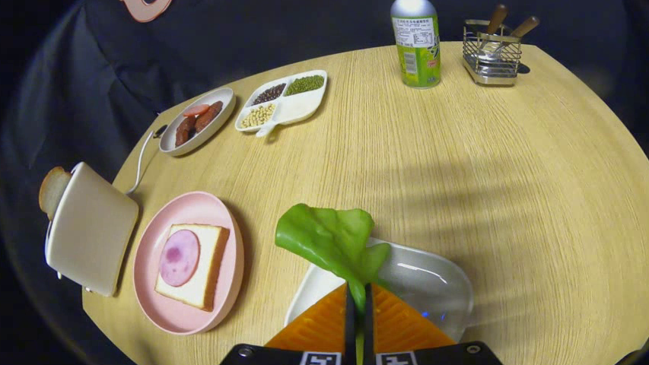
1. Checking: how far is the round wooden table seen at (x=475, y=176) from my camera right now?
221 millimetres.
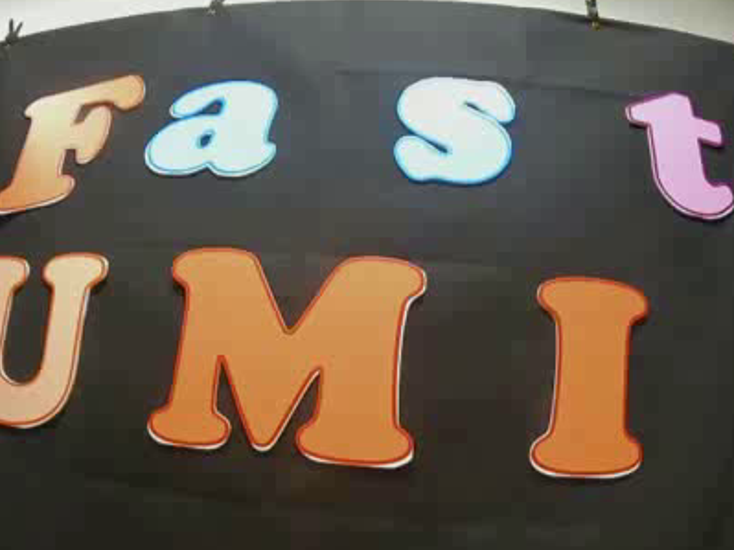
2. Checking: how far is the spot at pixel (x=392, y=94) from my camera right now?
1123 millimetres.
